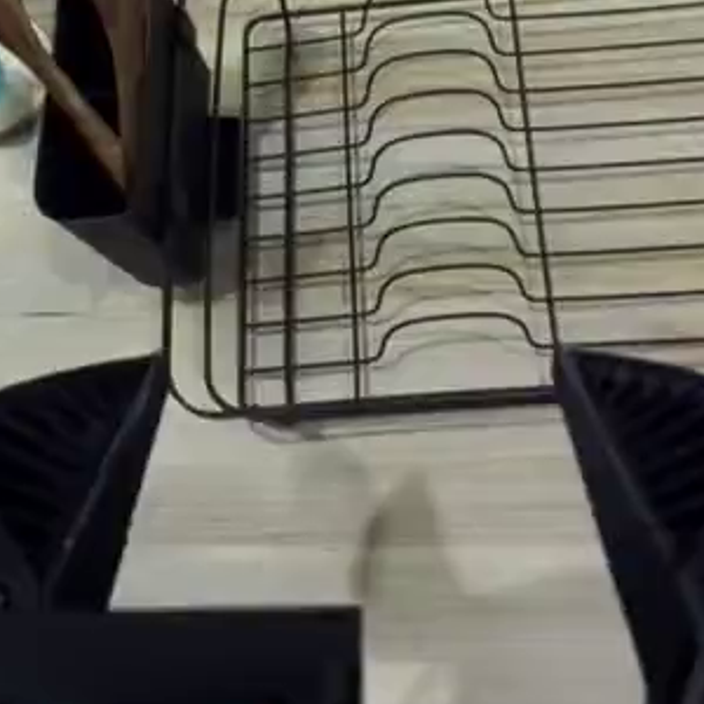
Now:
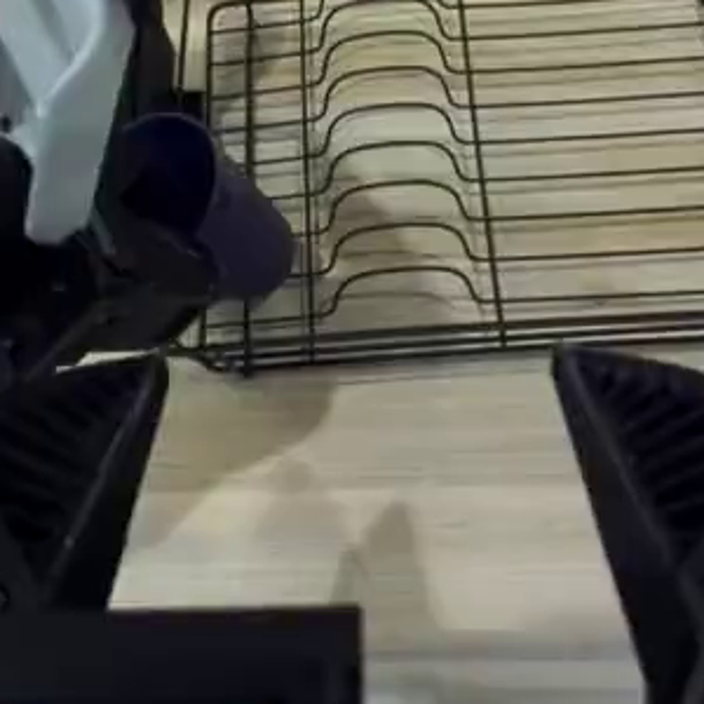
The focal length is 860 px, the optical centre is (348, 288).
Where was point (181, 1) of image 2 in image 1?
[216, 12]
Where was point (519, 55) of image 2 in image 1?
[578, 70]
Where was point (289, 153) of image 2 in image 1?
[332, 181]
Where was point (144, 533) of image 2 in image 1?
[183, 593]
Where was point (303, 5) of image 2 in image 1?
[345, 19]
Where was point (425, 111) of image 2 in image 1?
[477, 138]
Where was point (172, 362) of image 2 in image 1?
[211, 408]
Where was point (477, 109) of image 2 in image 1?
[532, 132]
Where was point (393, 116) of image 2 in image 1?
[442, 144]
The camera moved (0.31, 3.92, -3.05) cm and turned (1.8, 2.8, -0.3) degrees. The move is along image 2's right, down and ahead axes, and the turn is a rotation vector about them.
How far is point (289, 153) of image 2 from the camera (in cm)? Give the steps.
Same point in image 1: (332, 181)
Lens distortion: small
With the camera's turn undone = (332, 181) rotated by (-1.8, -2.8, 0.3) degrees = (290, 208)
Shift in y = 208 - 153 = 55 px
Pixels from centre = 208 - 288 = -80 px
Depth = (focal length × move down - pixels from centre × move ahead) / shift = (860 × 3.92 - (-80) × (-3.05)) / 55 = (3371.2 - 244) / 55 = 3127.2 / 55 = 56.9 cm
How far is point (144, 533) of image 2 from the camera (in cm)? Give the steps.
Same point in image 1: (183, 593)
Lens distortion: small
With the camera's turn undone = (183, 593) rotated by (-1.8, -2.8, 0.3) degrees = (135, 626)
Shift in y = 626 - 533 = 93 px
Pixels from centre = 626 - 288 = 338 px
Depth = (focal length × move down - pixels from centre × move ahead) / shift = (860 × 3.92 - 338 × (-3.05)) / 93 = (3371.2 - (-1030.9)) / 93 = 4402.1 / 93 = 47.3 cm
